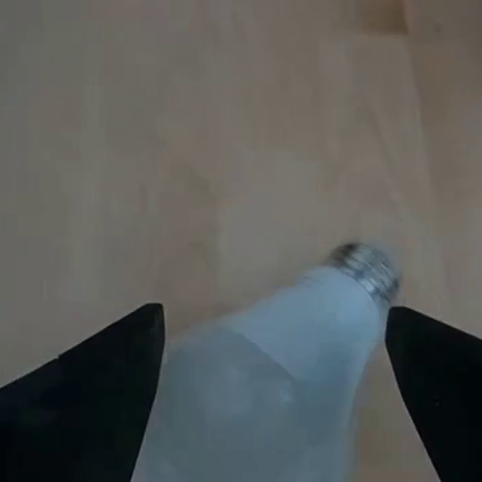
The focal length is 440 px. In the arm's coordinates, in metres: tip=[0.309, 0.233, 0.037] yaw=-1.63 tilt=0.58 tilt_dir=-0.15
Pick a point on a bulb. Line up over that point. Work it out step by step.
Bulb: pixel (248, 437)
Spot straight below the gripper: (260, 323)
Gap right in the image ≈ -0.005 m
Gap up in the image ≈ -0.034 m
Image right, in the arm's axes = (cos(yaw), sin(yaw)) = (cos(-1.63), sin(-1.63)) = (-0.059, -0.998)
Image up, in the arm's axes = (-sin(yaw), cos(yaw)) = (0.998, -0.059)
Move = gap right · image right + gap up · image up = -0.005 · (-0.059, -0.998) + (-0.034) · (0.998, -0.059) = (-0.034, 0.007) m
Target = tip + move = (0.309, 0.233) + (-0.034, 0.007) = (0.275, 0.240) m
Length of the move = √((-0.034)² + 0.007²) = 0.035 m
Lined up before the move (within 0.02 m)? 0.035 ≥ 0.02, so no
